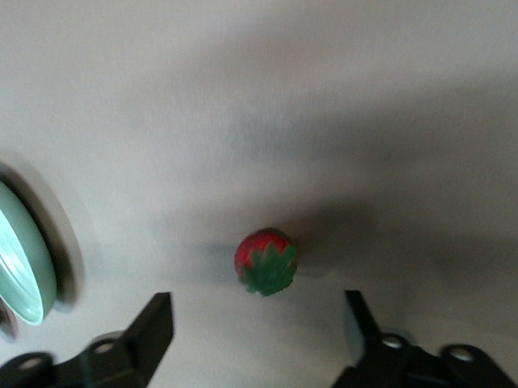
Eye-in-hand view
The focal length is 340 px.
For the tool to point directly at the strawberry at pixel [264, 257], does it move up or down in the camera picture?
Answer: Up
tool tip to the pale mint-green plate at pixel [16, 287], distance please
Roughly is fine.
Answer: Approximately 40 centimetres
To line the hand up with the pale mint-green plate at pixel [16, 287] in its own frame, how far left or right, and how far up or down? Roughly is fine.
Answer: Left 31 centimetres, down 10 centimetres
